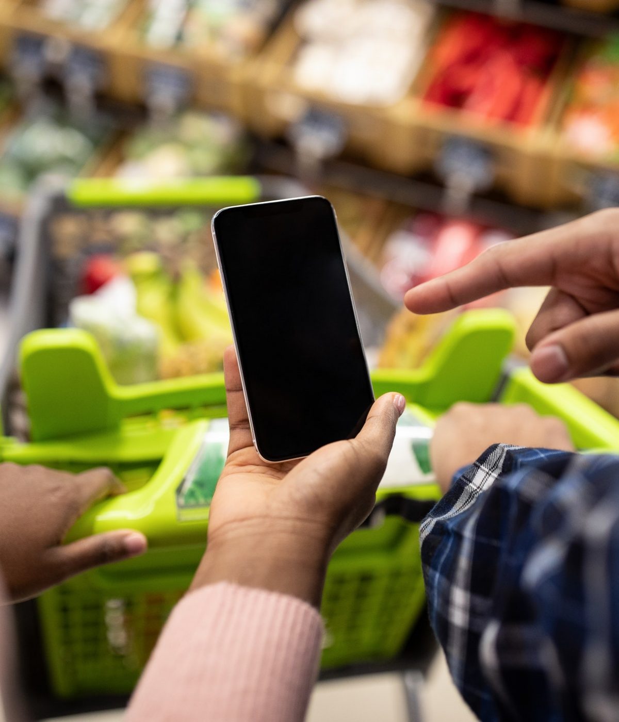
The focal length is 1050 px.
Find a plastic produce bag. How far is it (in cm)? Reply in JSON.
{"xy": [119, 330], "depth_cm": 135.9}
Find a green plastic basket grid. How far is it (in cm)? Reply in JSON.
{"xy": [139, 617], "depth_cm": 120.3}
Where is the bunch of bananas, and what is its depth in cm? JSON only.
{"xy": [181, 313], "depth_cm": 152.2}
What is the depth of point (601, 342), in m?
0.91
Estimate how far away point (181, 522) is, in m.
1.09
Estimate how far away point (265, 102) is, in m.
1.94
